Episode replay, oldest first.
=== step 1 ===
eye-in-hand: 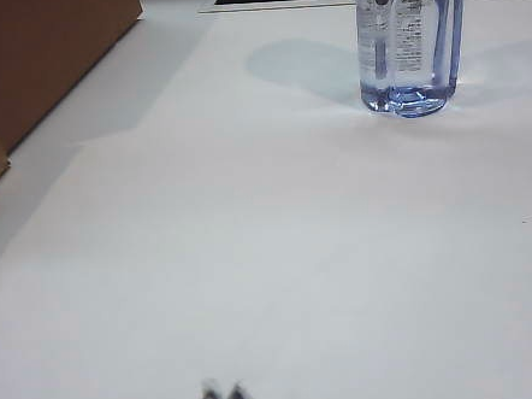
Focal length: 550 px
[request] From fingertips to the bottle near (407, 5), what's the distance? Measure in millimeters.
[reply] The distance from the fingertips to the bottle near (407, 5) is 264 mm.
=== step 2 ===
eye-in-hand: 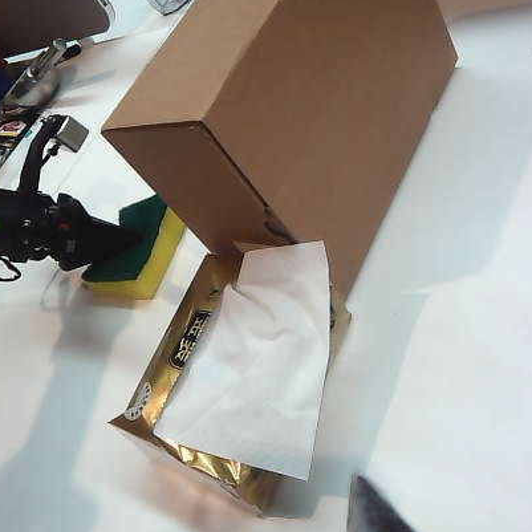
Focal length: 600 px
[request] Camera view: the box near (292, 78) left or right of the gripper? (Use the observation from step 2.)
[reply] The lateral correction needed for the box near (292, 78) is to the right.
